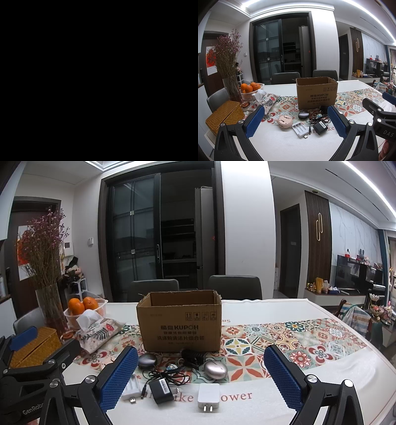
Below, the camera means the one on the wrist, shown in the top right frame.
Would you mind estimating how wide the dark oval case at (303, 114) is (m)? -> 0.056m.
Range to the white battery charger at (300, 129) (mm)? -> 287mm.
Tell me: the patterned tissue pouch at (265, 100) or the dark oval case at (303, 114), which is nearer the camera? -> The dark oval case.
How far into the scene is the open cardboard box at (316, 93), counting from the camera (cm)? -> 38.6cm.
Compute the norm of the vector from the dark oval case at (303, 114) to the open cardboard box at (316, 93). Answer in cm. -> 12.8cm.
